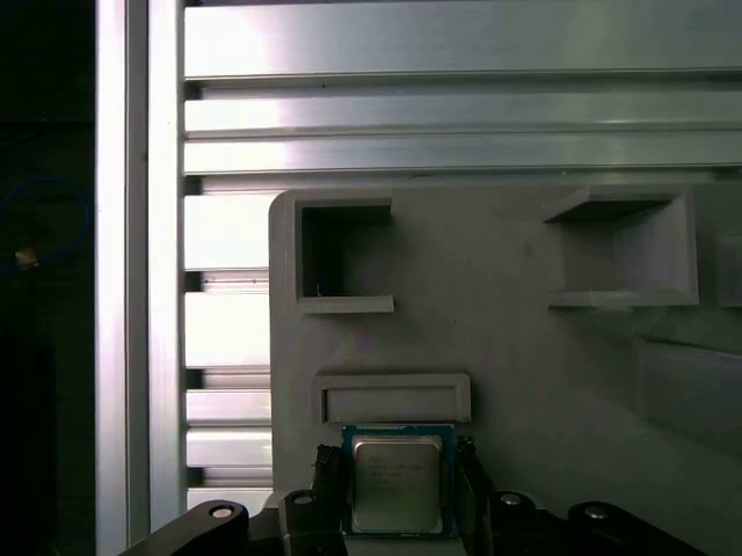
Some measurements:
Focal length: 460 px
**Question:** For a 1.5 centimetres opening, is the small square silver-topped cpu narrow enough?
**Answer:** nope

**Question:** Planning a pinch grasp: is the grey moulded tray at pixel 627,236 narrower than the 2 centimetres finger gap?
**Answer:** nope

